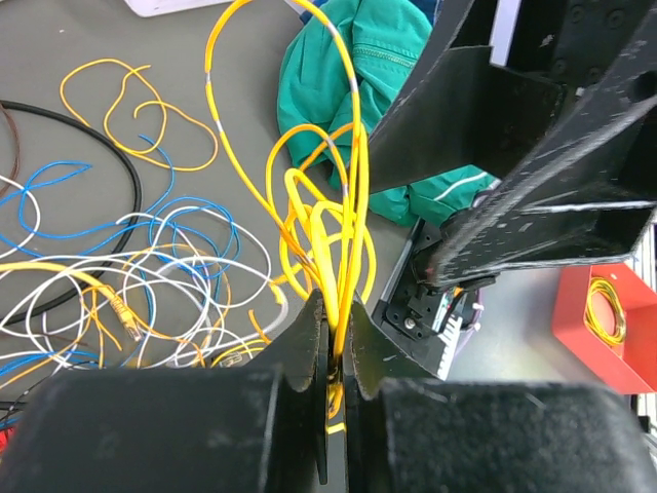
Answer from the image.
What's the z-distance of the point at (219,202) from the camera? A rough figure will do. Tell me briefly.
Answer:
45 centimeters from the camera.
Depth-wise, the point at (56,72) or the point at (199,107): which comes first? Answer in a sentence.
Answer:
The point at (56,72) is closest.
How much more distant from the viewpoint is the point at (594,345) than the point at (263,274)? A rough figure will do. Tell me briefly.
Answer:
Around 19 centimeters deeper.
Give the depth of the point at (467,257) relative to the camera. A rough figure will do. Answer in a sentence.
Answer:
The depth is 13 centimeters.
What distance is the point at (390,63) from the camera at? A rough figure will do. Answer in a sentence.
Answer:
The camera is 47 centimeters from the point at (390,63).
